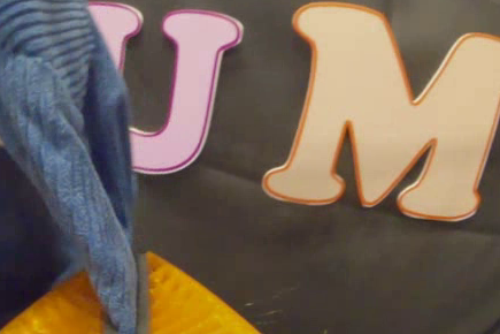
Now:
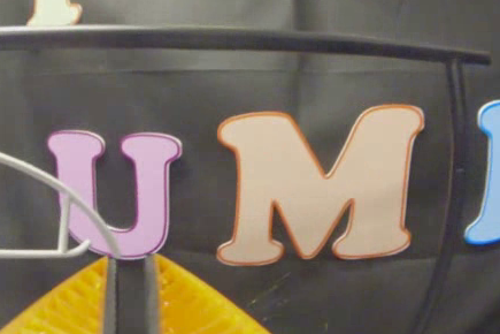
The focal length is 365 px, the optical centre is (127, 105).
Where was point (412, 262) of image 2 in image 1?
[471, 236]
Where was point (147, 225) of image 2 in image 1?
[181, 129]
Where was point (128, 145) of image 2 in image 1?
[172, 24]
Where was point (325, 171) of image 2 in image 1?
[414, 94]
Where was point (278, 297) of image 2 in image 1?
[320, 250]
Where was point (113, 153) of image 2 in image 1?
[152, 32]
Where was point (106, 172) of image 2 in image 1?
[139, 55]
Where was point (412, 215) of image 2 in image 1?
[487, 178]
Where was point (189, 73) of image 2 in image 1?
out of view
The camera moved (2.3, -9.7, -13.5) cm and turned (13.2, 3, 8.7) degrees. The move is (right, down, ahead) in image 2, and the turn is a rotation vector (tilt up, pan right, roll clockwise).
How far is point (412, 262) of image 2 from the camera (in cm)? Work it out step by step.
Same point in image 1: (471, 236)
Lens distortion: too large to triangulate
Depth by eye ≈ 41.6 cm
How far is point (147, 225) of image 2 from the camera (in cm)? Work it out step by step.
Same point in image 1: (181, 129)
Lens distortion: too large to triangulate
Depth by eye ≈ 63.0 cm
